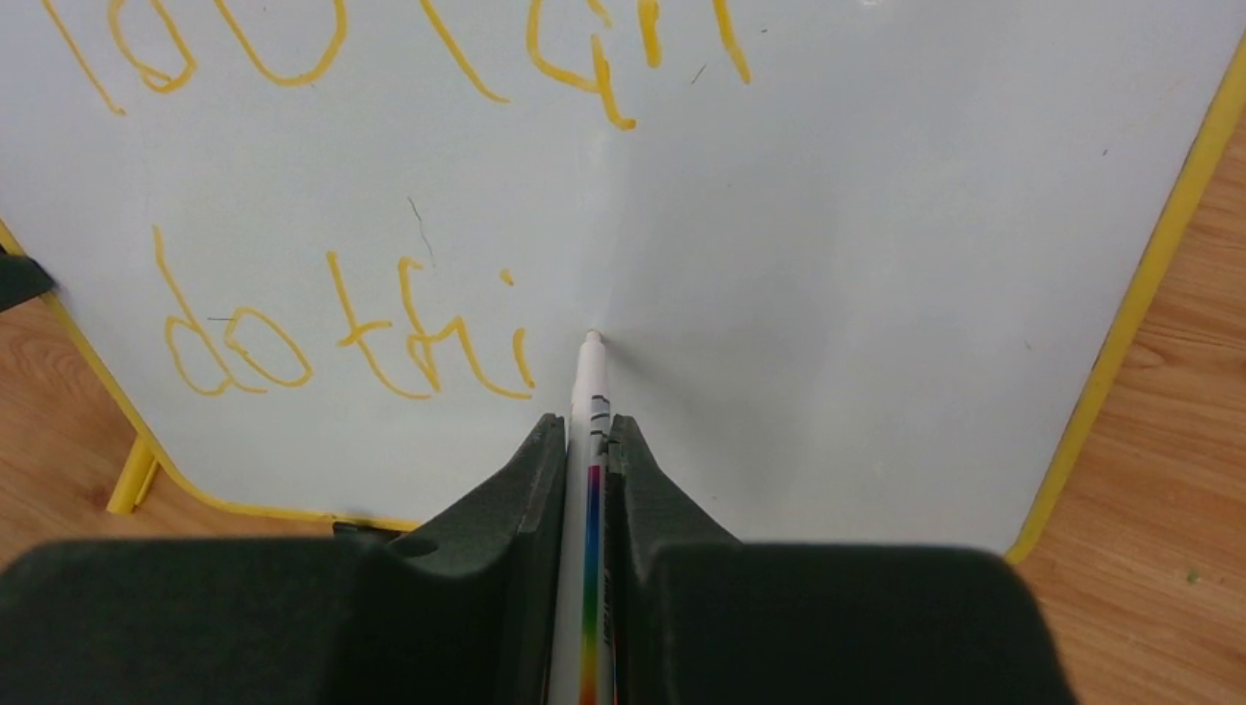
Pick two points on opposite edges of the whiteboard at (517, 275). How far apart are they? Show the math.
Physical size ≈ 33.0 cm
Edges: (53, 275), (1130, 275)
Apparent size = 1130 - 53 = 1077 px
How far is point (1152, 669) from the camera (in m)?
0.228
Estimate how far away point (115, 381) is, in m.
0.248
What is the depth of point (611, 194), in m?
0.163
